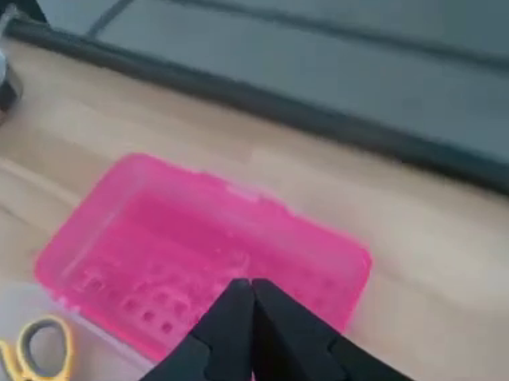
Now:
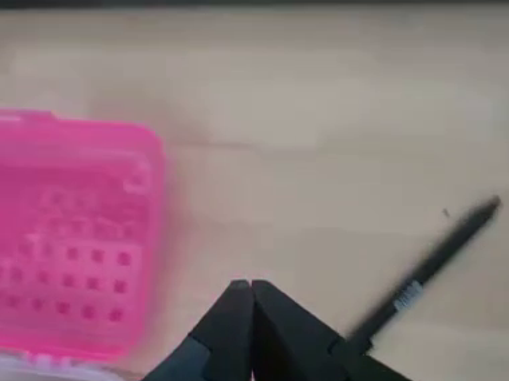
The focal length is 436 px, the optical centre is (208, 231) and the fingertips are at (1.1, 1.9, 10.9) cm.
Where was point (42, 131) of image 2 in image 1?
[270, 216]
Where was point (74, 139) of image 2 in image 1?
[295, 232]
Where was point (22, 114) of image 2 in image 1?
[261, 198]
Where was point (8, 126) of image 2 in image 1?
[244, 202]
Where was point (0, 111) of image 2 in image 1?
[244, 190]
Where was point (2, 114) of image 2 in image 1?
[244, 192]
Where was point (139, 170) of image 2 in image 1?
[339, 275]
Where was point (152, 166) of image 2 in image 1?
[355, 277]
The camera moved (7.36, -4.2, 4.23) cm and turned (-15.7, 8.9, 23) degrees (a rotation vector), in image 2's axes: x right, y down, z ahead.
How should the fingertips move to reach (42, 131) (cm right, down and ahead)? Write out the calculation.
Same point in image 1: (270, 216)
Lens distortion: small
Without the rotation = (270, 216) rotated by (15.7, -8.9, -23) degrees = (169, 85)
Parallax in x = 169 − 42 = 127 px
Pixels from centre = 169 − 208 = -39 px
Depth = (focal length × move right − pixels from centre × move ahead) / parallax = (436 × 7.36 − (-39) × 4.23) / 127 = (3208.96 − (-164.97)) / 127 = 3373.93 / 127 = 26.6 cm
Right of the camera = (x − centre x) × depth / focal length = (42 − 208) × 26.6 / 436 = -10.1 cm
Down from the camera = (y − centre y) × depth / focal length = (131 − 231) × 26.6 / 436 = -6.1 cm
Offset = (right, down, depth) − fingertips = (-10.1, -6.1, 26.6) − (1.1, 1.9, 10.9) = (-11.2, -8.0, 15.7) cm
Is that point where the fingertips would close? no
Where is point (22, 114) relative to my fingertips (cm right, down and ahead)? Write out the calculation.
Same point in image 1: (261, 198)
Lens distortion: small
Without the rotation = (261, 198) rotated by (15.7, -8.9, -23) degrees = (153, 70)
Parallax in x = 153 − 22 = 131 px
Pixels from centre = 153 − 208 = -55 px
Depth = (focal length × move right − pixels from centre × move ahead) / parallax = (436 × 7.36 − (-55) × 4.23) / 131 = (3208.96 − (-232.65)) / 131 = 3441.61 / 131 = 26.3 cm
Right of the camera ≈ -11.4 cm
Down from the camera ≈ -7.1 cm
Offset = (right, down, depth) − fingertips = (-11.4, -7.1, 26.3) − (1.1, 1.9, 10.9) = (-12.5, -9.0, 15.4) cm
Is that point where the fingertips would close? no
